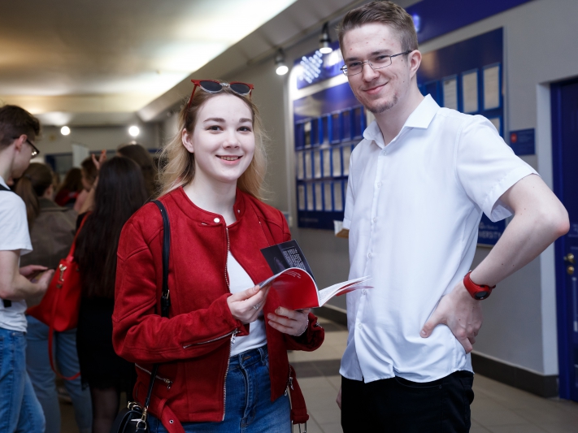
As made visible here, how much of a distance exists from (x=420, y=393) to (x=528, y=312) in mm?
3265

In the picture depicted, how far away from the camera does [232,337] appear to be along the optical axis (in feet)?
5.39

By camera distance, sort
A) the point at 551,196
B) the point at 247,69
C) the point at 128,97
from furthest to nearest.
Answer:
the point at 128,97 > the point at 247,69 > the point at 551,196

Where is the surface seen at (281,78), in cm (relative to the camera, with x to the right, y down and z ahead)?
(-11, -204, 897)

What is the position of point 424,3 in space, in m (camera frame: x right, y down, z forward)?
(1.25, -1.97, 5.60)

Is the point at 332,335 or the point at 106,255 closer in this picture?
the point at 106,255

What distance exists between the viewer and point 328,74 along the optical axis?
7429mm

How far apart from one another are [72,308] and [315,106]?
17.7 ft

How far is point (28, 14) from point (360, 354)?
8.16m

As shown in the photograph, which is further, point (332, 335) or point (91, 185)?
point (332, 335)

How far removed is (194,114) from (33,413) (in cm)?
174

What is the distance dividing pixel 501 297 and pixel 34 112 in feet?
52.5

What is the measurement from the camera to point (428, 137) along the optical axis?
5.94 ft

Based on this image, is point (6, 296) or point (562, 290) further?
point (562, 290)

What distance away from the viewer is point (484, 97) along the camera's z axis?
494 cm

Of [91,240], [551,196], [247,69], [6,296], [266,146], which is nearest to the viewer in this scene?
[551,196]

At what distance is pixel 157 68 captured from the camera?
13115 millimetres

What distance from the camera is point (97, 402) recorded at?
295 centimetres

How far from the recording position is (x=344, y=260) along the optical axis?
7263mm

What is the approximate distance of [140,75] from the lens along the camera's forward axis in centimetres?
1389

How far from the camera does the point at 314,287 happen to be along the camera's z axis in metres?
1.32

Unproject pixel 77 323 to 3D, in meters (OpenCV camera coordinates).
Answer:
(-1.05, 0.53, 3.03)

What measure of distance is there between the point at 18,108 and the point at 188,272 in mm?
1630
